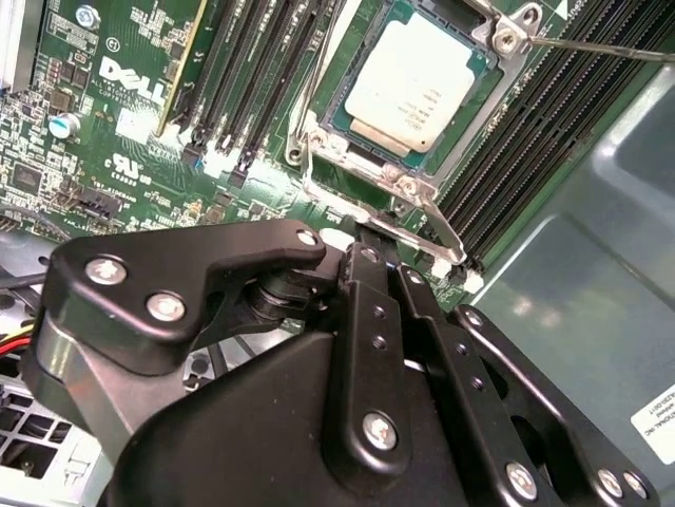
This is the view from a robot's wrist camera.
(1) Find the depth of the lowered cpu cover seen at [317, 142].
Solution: 18 cm.
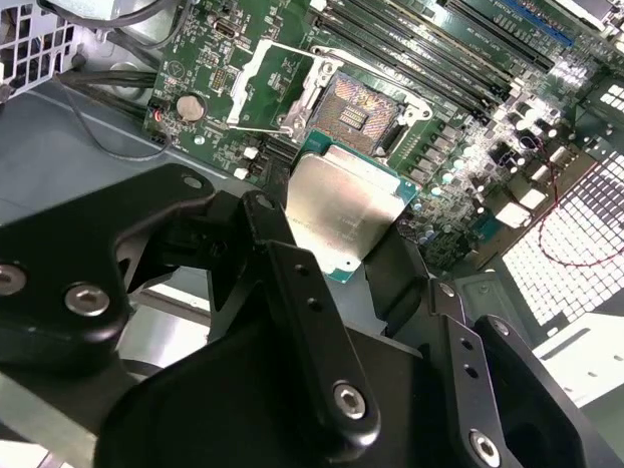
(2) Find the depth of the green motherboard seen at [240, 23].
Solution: 27 cm.
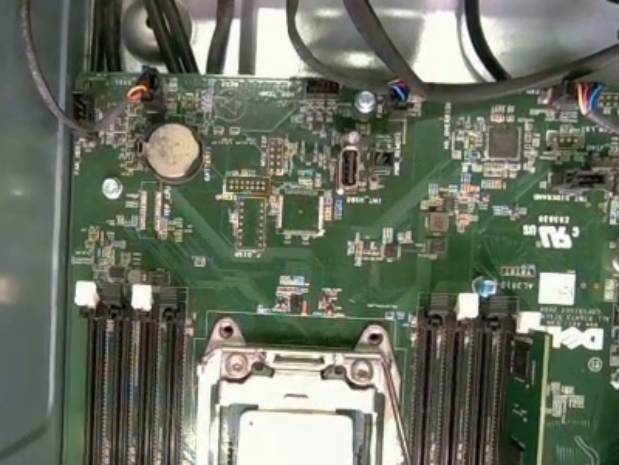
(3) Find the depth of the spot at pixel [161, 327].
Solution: 23 cm.
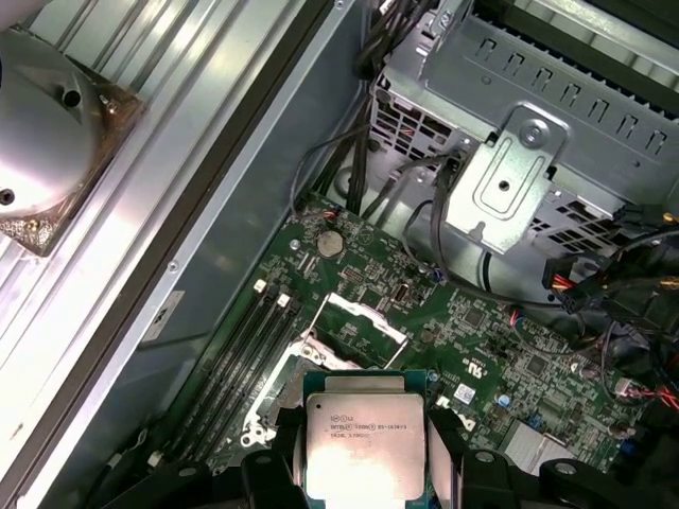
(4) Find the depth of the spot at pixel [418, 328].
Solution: 32 cm.
